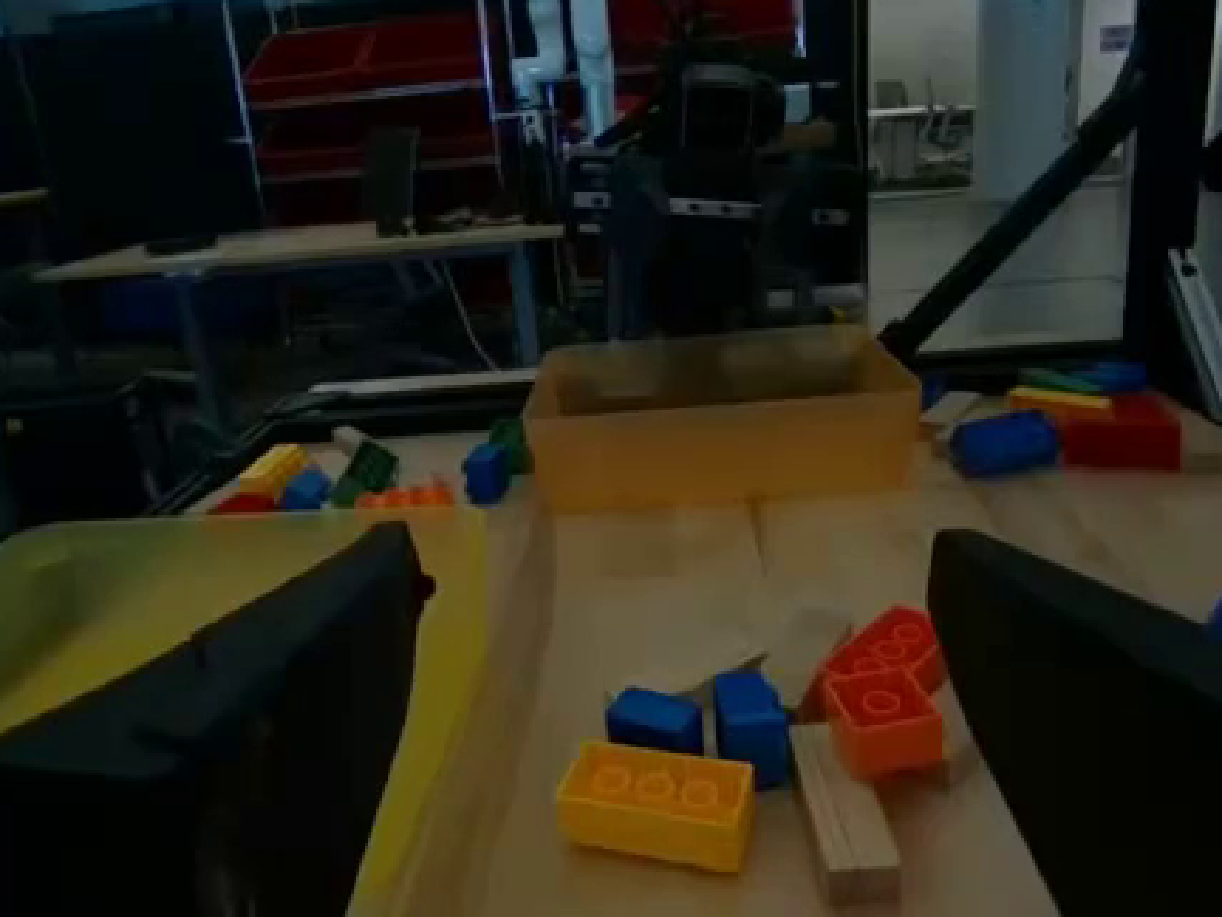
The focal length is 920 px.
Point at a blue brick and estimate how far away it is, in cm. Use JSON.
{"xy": [654, 720], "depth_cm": 34.3}
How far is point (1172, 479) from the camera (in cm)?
56.6
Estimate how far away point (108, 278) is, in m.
3.109
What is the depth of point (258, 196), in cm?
389.9
